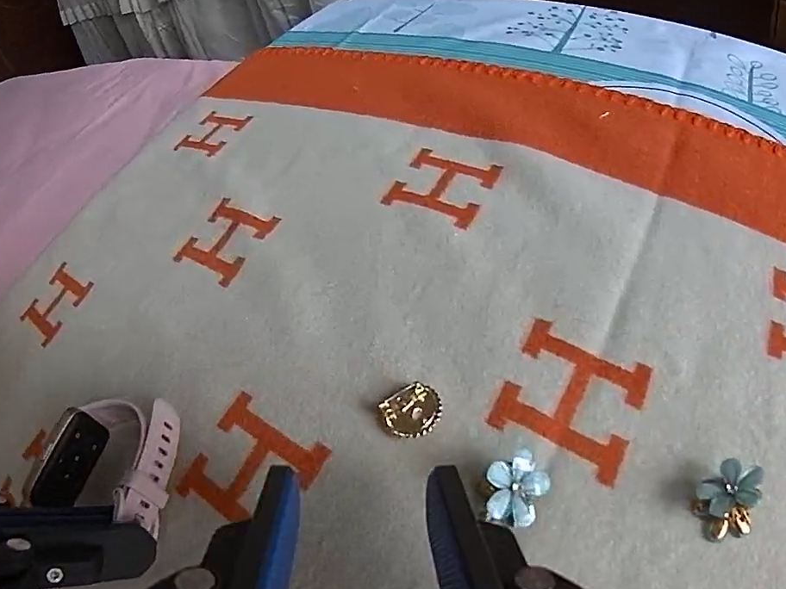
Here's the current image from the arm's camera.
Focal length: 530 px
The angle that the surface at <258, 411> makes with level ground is 0 degrees.
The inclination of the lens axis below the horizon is 49 degrees.
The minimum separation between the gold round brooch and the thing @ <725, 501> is 83 mm.
